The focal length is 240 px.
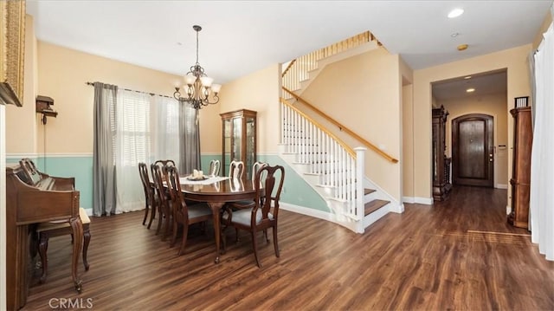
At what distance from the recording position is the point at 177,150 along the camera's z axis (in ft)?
17.4

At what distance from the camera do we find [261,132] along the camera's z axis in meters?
5.28

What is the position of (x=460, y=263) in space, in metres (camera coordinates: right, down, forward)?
(1.86, 1.09, 2.42)

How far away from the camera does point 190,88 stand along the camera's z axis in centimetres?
355

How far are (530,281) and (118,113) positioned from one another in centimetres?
599

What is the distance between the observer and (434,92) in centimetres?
685

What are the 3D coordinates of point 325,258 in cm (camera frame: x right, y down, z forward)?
(51, 110, 255)

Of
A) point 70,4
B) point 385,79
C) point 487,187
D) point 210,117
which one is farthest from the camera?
point 487,187

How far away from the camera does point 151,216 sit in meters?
3.51

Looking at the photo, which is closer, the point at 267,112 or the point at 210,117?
the point at 267,112

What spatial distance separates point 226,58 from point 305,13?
202 centimetres

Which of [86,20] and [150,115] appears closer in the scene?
[86,20]

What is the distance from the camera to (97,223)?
3797 mm

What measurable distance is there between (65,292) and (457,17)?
5162 millimetres

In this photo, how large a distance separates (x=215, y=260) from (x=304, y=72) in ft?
16.4

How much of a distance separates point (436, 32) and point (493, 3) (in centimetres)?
74

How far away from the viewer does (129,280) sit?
83.4 inches

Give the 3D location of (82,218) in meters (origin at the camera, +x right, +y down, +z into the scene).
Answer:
(-1.88, 0.61, 2.31)

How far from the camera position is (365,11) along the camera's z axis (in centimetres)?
300

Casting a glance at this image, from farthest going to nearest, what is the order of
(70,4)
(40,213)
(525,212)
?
(525,212), (70,4), (40,213)

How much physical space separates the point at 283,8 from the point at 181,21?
1393 mm

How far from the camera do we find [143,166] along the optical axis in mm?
3398
